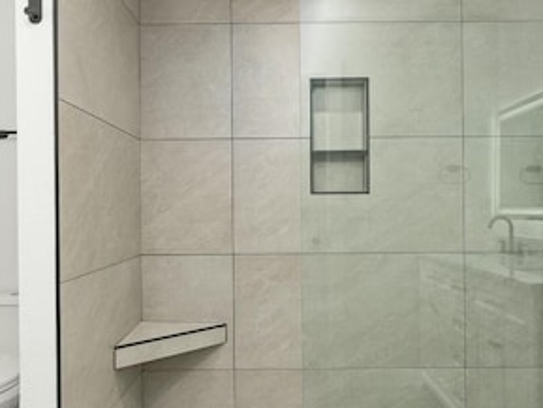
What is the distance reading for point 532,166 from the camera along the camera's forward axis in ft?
6.60

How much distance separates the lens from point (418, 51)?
1.99 m

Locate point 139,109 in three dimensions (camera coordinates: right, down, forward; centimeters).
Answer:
(-68, -49, 306)

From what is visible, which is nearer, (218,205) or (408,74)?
(408,74)

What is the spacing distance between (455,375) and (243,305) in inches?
51.2

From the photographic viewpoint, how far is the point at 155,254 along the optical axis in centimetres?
306

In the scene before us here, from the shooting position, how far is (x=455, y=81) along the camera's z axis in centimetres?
200

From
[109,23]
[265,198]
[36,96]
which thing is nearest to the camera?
[36,96]

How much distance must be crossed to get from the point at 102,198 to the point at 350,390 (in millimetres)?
1210

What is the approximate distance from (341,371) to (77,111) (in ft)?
4.29

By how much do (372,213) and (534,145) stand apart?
607 mm

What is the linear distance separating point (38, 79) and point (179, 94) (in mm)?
1204

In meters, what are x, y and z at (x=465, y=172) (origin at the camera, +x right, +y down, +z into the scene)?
(0.67, -0.11, 2.01)

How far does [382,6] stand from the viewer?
1994 millimetres

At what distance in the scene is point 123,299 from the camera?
8.69 ft

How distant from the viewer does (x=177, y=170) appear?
3.06m

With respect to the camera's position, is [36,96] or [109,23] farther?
[109,23]

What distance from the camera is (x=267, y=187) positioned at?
10.0ft

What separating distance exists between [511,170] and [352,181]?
555 millimetres

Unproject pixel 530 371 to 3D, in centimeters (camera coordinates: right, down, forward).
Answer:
(92, 59, 205)

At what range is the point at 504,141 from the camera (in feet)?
6.56

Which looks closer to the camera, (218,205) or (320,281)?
(320,281)

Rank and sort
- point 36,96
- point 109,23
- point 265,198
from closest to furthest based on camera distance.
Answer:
point 36,96 → point 109,23 → point 265,198
